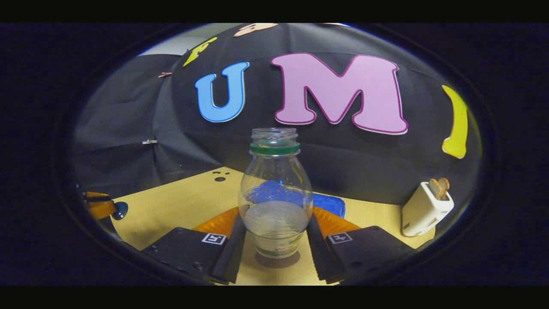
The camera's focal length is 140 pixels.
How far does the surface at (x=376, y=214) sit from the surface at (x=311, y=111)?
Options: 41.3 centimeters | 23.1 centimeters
41.3 centimeters
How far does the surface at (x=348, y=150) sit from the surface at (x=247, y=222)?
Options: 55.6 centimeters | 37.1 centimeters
37.1 centimeters
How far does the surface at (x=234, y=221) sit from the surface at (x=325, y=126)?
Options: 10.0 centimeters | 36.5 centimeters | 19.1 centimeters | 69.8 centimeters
36.5 centimeters
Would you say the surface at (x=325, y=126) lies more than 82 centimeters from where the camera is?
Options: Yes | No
No
